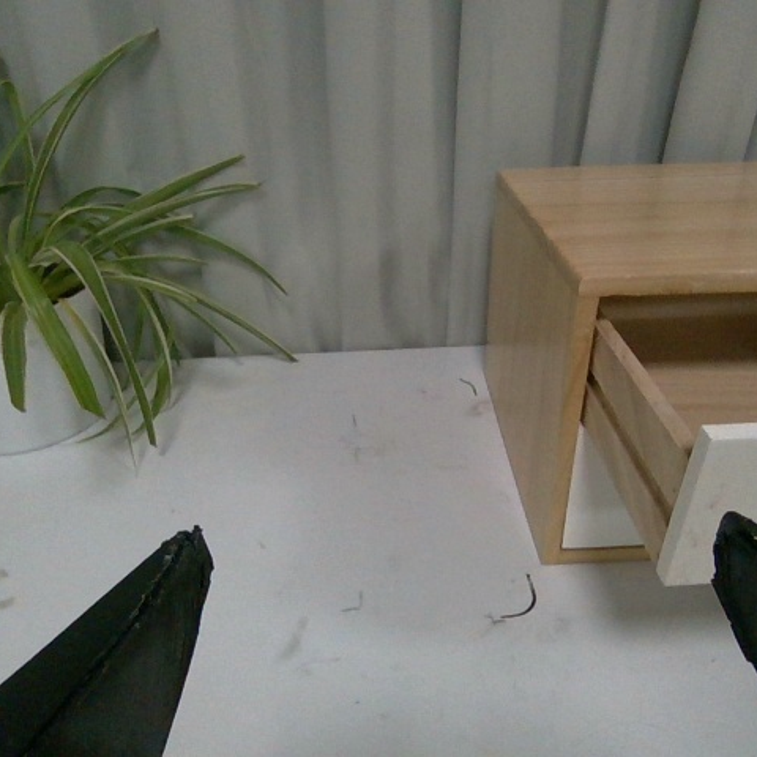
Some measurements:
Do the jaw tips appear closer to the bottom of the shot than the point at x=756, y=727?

No.

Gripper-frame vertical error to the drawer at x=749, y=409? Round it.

The up/down offset of the drawer at x=749, y=409 from the tool axis, in the gripper's frame, is 12 centimetres down.

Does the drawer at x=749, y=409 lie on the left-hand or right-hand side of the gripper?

For alignment with the drawer at x=749, y=409, the direction of travel is right.

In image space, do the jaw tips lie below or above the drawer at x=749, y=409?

The jaw tips appear below the drawer at x=749, y=409 in the photo.

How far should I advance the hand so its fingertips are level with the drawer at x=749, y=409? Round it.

The gripper's remaining advance to be level with the drawer at x=749, y=409 is 22 centimetres.

